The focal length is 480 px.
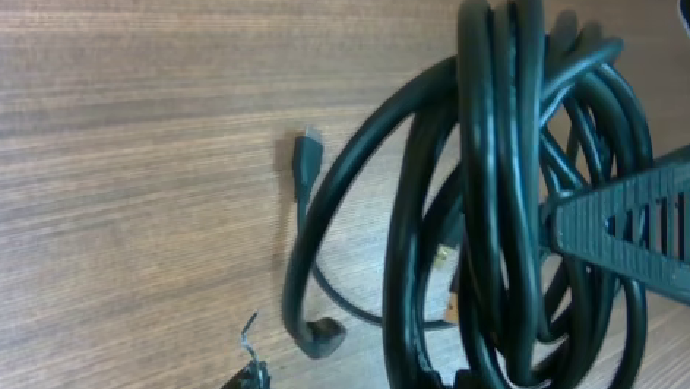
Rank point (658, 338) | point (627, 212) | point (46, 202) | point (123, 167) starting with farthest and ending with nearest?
point (658, 338)
point (123, 167)
point (46, 202)
point (627, 212)

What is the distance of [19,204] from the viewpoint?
0.244 meters

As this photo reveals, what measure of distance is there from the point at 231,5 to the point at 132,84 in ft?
0.277

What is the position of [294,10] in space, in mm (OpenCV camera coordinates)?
(-35, -127, 337)

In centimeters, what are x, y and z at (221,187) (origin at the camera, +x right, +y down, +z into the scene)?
(-7.5, -0.4, 29.4)

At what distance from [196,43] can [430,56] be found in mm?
186

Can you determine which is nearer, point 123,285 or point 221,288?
point 123,285

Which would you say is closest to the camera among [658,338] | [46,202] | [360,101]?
[46,202]

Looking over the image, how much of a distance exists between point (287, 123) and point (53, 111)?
0.433ft

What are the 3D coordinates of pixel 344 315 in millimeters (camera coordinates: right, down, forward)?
(0, 82, 320)

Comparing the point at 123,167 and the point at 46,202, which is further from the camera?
the point at 123,167

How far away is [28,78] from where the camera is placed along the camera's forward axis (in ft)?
0.836

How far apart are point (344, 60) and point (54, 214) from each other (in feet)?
0.688

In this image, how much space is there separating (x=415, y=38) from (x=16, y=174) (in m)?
0.288

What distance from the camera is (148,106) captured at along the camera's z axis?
0.922 ft

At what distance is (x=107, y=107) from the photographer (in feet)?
0.887

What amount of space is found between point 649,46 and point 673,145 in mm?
124

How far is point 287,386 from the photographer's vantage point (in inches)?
11.53

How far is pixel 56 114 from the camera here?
0.258 m

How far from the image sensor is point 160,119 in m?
0.283

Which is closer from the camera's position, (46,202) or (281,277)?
(46,202)

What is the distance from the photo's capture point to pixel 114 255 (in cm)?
26.0

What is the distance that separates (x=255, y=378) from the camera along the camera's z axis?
83mm
